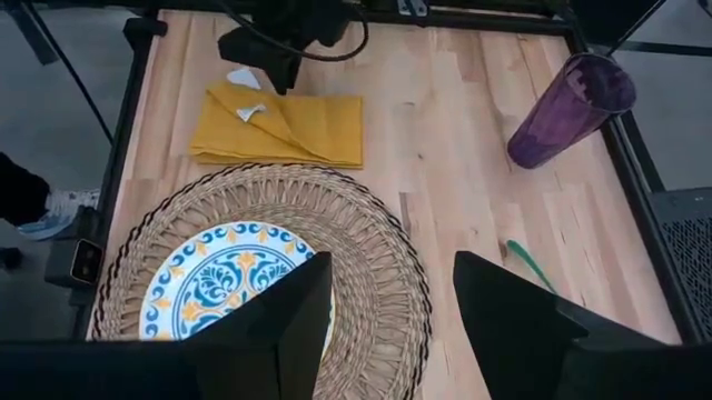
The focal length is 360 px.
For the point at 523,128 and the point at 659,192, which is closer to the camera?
the point at 523,128

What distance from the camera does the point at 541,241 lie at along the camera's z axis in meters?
0.501

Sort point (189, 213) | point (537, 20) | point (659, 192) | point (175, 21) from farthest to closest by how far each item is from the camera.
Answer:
point (659, 192) > point (537, 20) > point (175, 21) > point (189, 213)

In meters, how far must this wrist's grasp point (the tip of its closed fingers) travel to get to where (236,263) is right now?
0.350

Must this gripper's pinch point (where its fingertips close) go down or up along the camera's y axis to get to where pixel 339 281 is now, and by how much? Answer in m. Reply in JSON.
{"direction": "down", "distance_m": 0.078}

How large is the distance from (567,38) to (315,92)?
0.504 m

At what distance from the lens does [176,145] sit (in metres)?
0.485

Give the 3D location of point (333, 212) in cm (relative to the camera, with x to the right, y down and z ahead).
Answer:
(-3.2, 1.4, 47.4)

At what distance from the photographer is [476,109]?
582mm

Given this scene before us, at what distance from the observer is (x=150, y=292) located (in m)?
0.386

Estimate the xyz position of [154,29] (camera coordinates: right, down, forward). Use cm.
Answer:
(-31.5, -26.8, 55.4)

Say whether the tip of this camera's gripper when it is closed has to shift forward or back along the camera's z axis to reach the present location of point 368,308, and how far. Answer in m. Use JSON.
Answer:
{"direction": "forward", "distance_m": 0.321}

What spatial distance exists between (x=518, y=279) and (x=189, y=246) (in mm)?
401

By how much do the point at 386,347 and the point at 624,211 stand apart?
419 millimetres

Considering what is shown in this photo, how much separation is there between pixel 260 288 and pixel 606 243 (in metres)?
0.480

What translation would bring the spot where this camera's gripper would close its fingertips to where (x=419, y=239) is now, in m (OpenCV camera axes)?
(0.072, 0.030, 0.369)

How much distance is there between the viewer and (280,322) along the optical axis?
2.48 inches

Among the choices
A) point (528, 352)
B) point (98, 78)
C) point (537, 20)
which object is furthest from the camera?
point (98, 78)

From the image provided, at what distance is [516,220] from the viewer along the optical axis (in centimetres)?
50.9

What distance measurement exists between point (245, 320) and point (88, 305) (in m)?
0.436

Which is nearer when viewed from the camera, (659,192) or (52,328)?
(659,192)

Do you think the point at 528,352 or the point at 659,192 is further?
the point at 659,192

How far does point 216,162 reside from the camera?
48.1cm

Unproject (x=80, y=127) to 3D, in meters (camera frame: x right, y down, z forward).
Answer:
(-1.010, -0.275, 1.304)

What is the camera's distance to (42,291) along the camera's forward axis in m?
1.092

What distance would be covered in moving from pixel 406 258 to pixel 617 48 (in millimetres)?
1984

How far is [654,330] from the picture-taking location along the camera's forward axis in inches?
18.53
